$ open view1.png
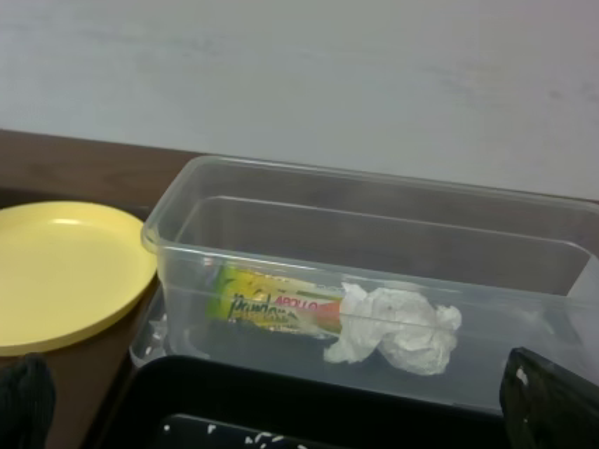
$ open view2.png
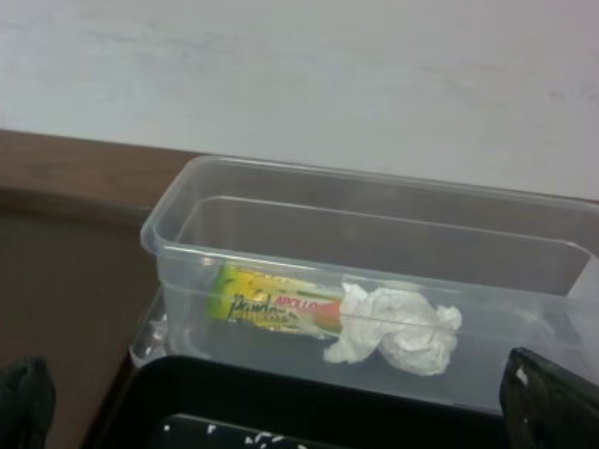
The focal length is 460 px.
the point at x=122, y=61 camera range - 56.4 centimetres
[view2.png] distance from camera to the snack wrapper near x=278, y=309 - 26.7 centimetres
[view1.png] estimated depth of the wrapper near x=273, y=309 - 26.8 centimetres
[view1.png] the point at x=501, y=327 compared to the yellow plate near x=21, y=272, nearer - the point at x=501, y=327
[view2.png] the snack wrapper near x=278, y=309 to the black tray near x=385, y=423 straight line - 8.6 centimetres
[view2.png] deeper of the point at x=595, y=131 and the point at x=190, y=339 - the point at x=595, y=131
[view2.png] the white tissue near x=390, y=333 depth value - 26.9 centimetres
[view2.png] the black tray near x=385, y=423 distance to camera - 25.6 centimetres
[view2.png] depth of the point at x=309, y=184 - 35.2 centimetres
